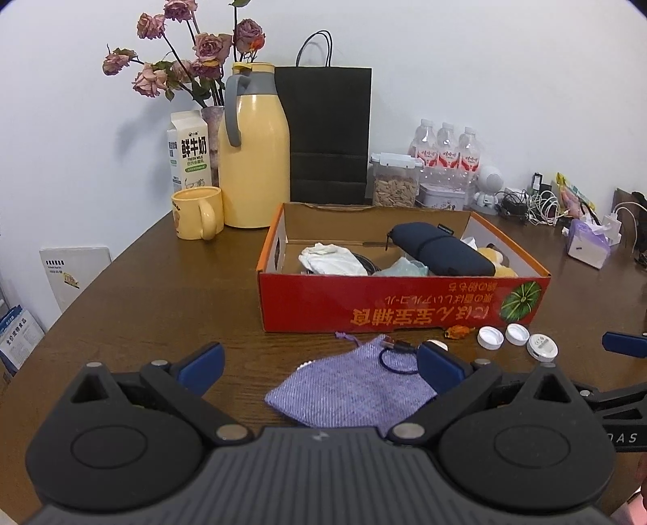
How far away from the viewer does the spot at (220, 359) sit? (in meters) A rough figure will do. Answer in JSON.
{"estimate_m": 0.13}
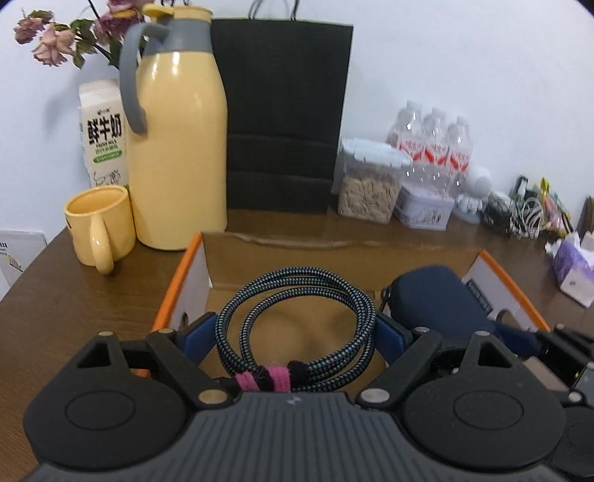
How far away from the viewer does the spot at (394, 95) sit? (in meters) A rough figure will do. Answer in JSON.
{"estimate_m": 0.47}
